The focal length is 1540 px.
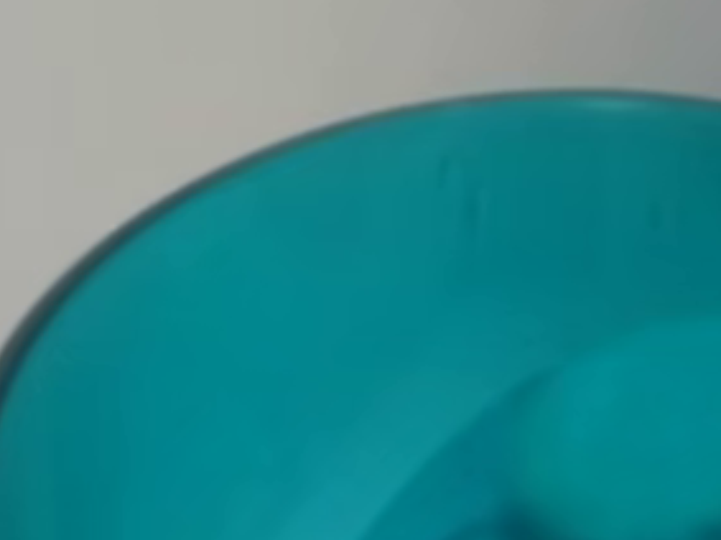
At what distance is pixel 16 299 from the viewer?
0.412 m

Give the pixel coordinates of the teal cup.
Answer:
[559, 505]

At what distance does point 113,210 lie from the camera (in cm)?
39.3

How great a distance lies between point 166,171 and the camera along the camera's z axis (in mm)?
383

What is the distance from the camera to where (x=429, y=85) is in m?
0.328
